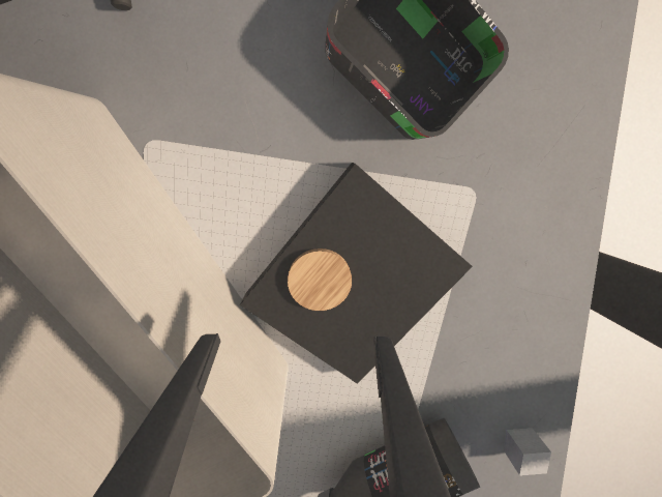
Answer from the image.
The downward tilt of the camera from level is 73 deg.
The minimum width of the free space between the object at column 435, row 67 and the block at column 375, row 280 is 38 mm.
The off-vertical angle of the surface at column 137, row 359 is 90 deg.
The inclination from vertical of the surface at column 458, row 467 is 56 deg.
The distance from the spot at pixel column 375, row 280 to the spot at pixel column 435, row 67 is 152 mm.
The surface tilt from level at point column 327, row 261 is 0 deg.
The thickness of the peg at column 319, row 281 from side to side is 46 mm.
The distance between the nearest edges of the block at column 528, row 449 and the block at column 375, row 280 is 168 mm.
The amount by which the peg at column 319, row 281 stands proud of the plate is 6 mm.
